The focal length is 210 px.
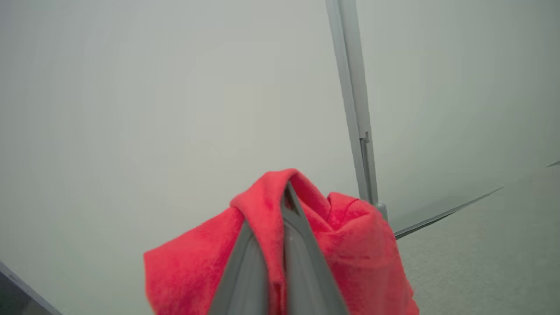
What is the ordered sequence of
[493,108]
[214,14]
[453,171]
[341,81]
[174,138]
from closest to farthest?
[214,14], [174,138], [341,81], [493,108], [453,171]

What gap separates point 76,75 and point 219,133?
0.964 feet

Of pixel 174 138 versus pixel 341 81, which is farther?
pixel 341 81

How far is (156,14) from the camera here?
396 millimetres

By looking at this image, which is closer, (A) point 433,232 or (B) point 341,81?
(A) point 433,232

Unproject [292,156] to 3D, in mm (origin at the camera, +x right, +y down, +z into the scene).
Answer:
(33, -32, 580)

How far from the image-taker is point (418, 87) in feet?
1.993

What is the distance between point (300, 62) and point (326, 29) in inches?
3.72

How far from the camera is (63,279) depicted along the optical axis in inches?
20.96

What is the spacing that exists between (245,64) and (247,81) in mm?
37

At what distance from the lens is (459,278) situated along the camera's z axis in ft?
1.101

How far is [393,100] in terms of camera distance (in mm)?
603

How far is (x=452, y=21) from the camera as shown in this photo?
0.557 meters

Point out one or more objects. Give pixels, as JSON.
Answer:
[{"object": "garment", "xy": [358, 245]}]

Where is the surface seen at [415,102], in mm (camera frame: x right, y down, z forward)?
(397, -196, 623)

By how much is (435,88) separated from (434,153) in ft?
0.714

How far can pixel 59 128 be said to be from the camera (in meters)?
0.420

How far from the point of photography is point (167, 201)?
1.756 ft
